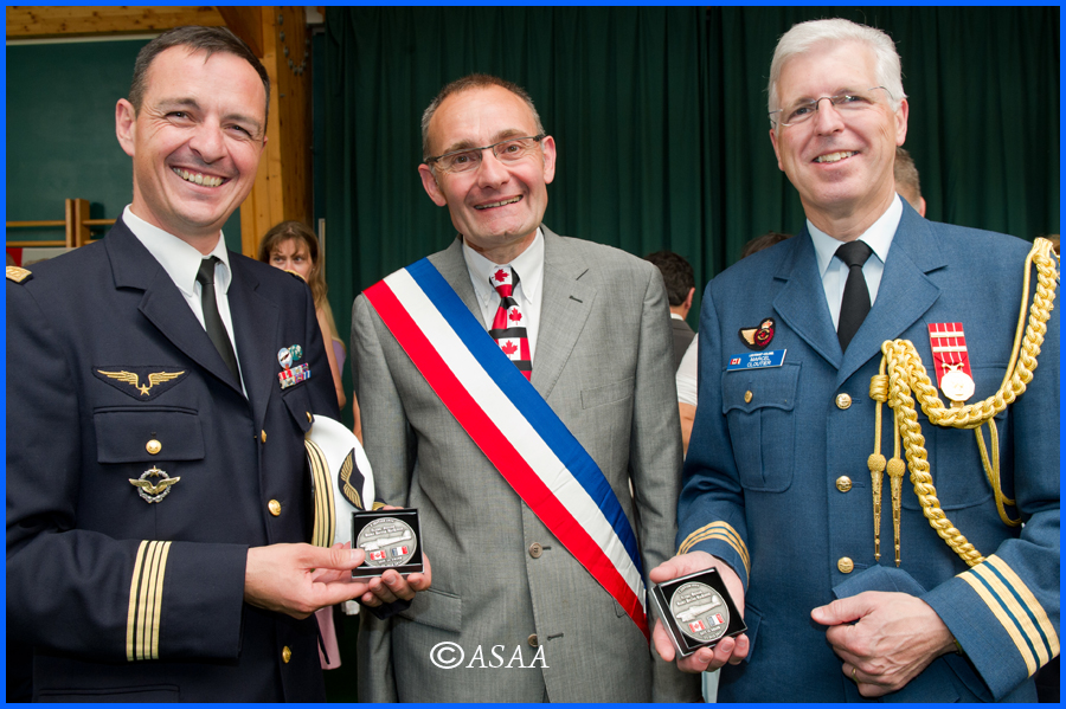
End to end, the eyeglasses seen at (836, 102) spans about 13.5 cm.
Between the man in gray suit seen at (470, 444) and the commemorative medal in case seen at (697, 611), the one lying at greater depth is the man in gray suit.
Along its longest axis, the medal with red ribbon seen at (951, 360) measures 8.6 cm.
From the image, the width of the man in gray suit seen at (470, 444) is estimated at 39.4 cm.
Measured along its longest side, the gold wing badge seen at (136, 380) is about 8.1 cm.
Measured across, the medal with red ribbon seen at (951, 360) comes to 3.8 cm.
